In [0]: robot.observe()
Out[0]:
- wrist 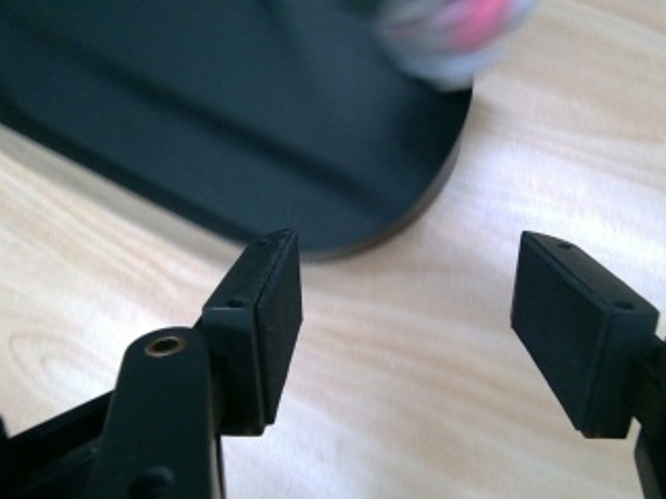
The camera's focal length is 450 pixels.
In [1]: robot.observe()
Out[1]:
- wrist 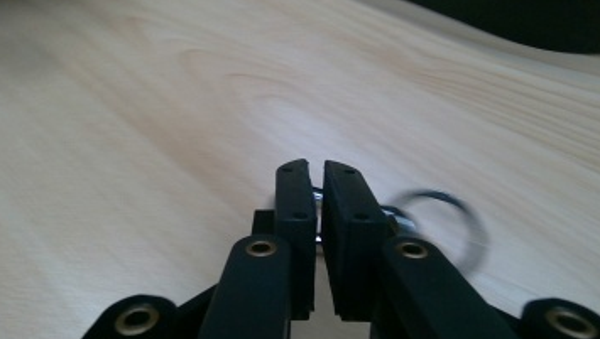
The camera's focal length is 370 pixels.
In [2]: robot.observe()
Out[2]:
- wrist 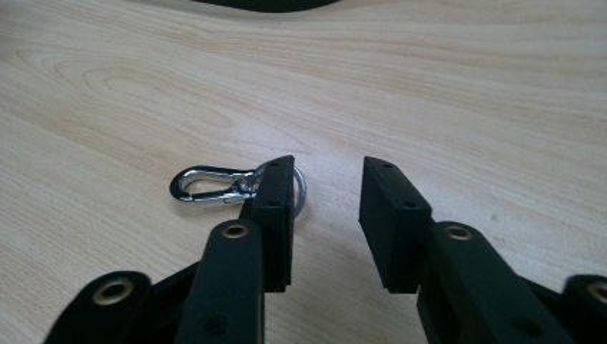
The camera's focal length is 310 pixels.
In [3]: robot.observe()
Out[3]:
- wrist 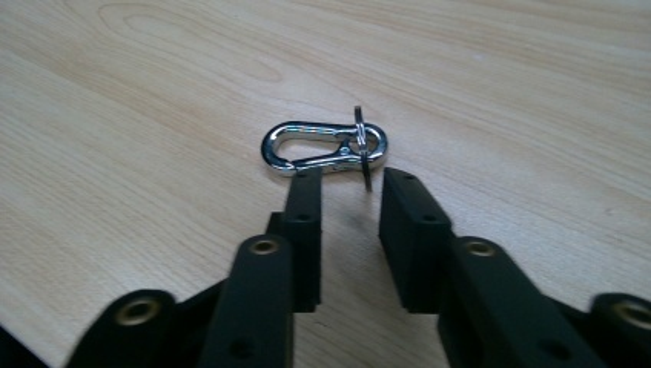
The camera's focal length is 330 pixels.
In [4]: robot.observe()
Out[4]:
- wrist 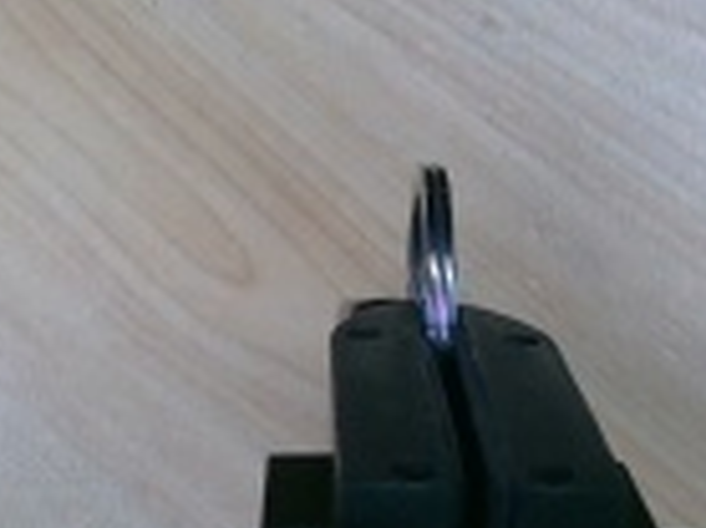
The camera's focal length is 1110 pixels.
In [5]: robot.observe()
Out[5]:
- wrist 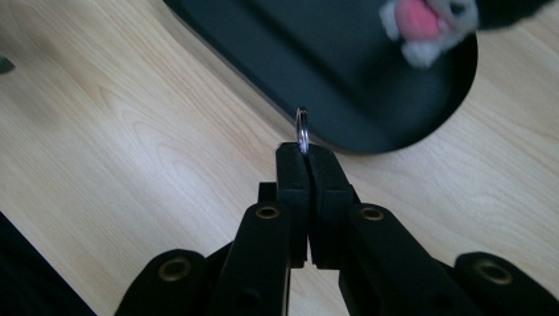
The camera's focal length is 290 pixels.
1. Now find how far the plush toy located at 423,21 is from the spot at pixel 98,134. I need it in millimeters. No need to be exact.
Approximately 264 millimetres.
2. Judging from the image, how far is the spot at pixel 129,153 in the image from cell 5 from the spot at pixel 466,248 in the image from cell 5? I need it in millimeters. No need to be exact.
Approximately 288 millimetres.
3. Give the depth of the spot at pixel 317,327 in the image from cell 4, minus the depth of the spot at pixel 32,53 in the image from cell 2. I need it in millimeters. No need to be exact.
-38 millimetres.
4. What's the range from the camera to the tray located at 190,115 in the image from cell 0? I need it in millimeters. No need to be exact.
Approximately 241 millimetres.
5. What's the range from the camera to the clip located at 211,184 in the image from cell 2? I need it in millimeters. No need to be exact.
Approximately 154 millimetres.
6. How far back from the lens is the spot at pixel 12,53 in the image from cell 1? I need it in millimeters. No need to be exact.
Approximately 187 millimetres.
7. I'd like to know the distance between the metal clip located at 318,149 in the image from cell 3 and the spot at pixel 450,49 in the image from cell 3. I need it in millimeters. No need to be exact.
Approximately 76 millimetres.
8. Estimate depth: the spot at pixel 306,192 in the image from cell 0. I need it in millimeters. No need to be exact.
Approximately 222 millimetres.
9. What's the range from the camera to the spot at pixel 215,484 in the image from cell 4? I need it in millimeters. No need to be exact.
Approximately 190 millimetres.
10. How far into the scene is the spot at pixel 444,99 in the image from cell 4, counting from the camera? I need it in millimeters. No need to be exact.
Approximately 197 millimetres.
